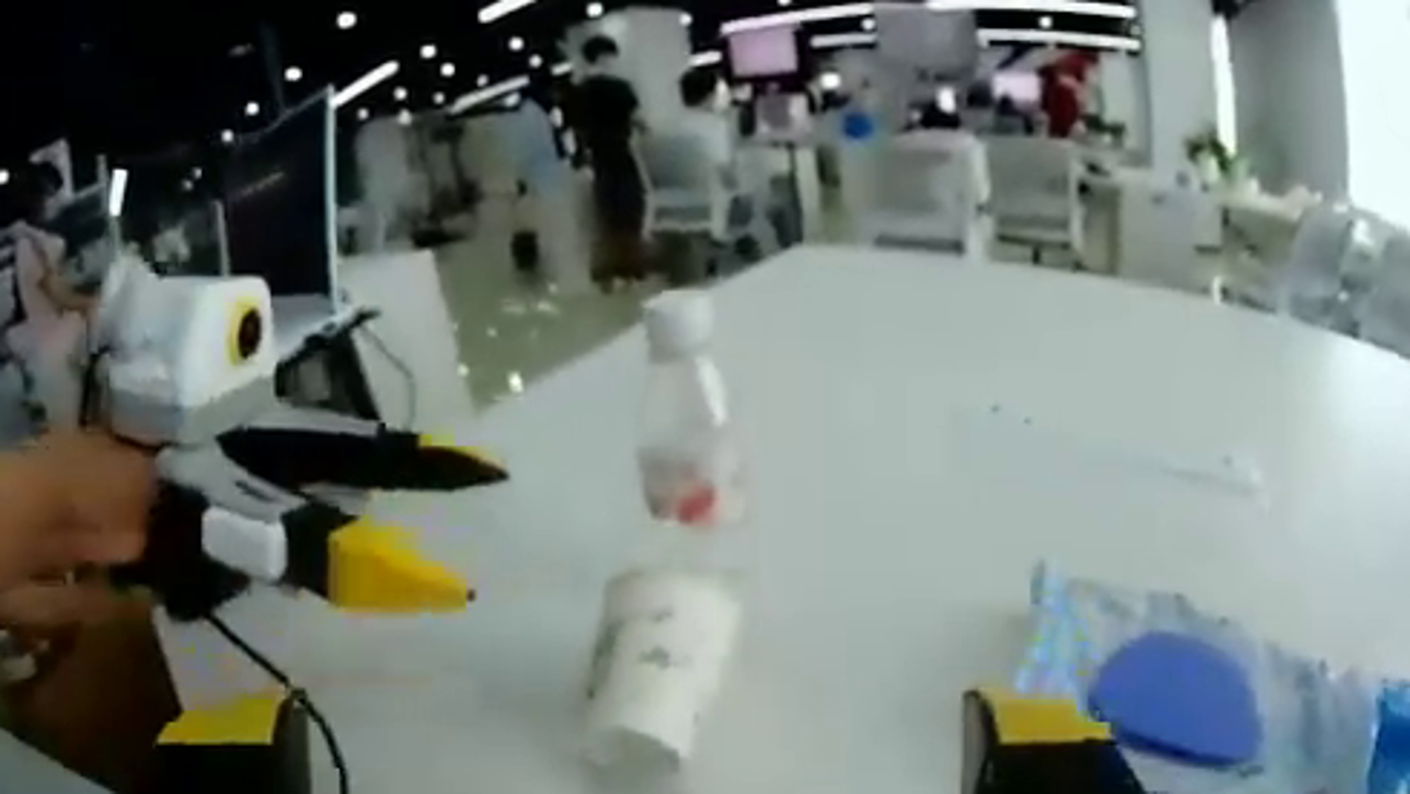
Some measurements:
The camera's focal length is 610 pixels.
the on-screen vertical direction for getting the white paper cup to the bottle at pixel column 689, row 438 is up
To get to the spot where the white cap at pixel column 677, row 317 is, the bottle at pixel column 689, row 438 should go, by the camera's axes, 0.7 centimetres left, 5.6 centimetres up and 2.0 centimetres back.
